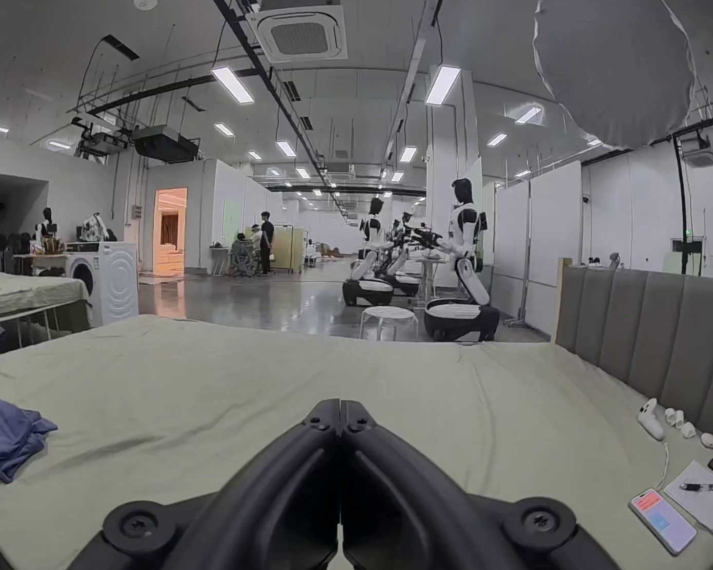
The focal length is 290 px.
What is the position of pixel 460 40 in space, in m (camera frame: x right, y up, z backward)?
(2.162, 4.836, -4.229)

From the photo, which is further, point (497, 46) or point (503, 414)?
point (497, 46)

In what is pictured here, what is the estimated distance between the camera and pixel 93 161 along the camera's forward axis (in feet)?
16.080

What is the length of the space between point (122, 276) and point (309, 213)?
6217 mm

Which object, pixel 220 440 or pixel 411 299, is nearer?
pixel 220 440

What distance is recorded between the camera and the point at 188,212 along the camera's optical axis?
6710 mm

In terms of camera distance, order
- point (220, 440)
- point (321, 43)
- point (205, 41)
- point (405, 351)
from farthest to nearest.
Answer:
1. point (205, 41)
2. point (321, 43)
3. point (405, 351)
4. point (220, 440)

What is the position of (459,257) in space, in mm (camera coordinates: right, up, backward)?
(963, 256, -2630)

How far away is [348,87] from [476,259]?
20.305 ft

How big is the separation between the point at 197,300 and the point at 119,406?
418.0cm

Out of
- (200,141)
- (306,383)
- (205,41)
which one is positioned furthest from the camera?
(200,141)

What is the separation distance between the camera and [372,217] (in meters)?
4.029

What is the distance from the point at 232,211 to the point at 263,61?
15.264 feet

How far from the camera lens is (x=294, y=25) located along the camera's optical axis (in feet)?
7.430

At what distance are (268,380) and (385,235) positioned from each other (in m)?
3.894

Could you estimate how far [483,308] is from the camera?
2575 mm

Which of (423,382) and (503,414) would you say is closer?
(503,414)

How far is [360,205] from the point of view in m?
8.290

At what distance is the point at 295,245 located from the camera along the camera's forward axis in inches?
311.61

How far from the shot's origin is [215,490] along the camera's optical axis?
12.33 inches

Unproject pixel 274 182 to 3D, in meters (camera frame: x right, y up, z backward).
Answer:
(-2.393, 3.066, -8.083)

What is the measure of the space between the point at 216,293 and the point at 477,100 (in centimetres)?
763.0

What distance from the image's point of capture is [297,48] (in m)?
2.709
